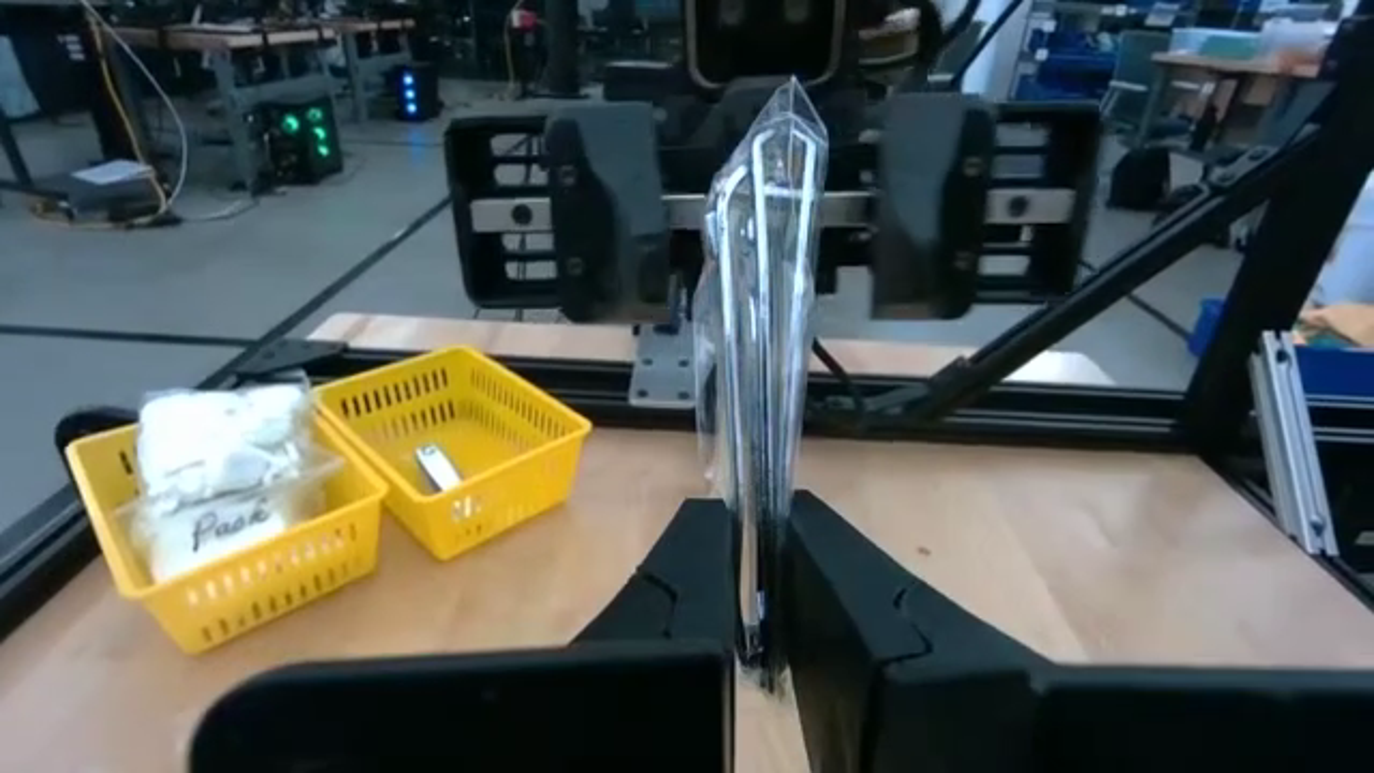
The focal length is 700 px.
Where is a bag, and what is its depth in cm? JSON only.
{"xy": [1138, 192], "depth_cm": 427.2}
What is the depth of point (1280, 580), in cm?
41.5
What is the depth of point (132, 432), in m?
0.388
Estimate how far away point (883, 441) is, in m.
0.522
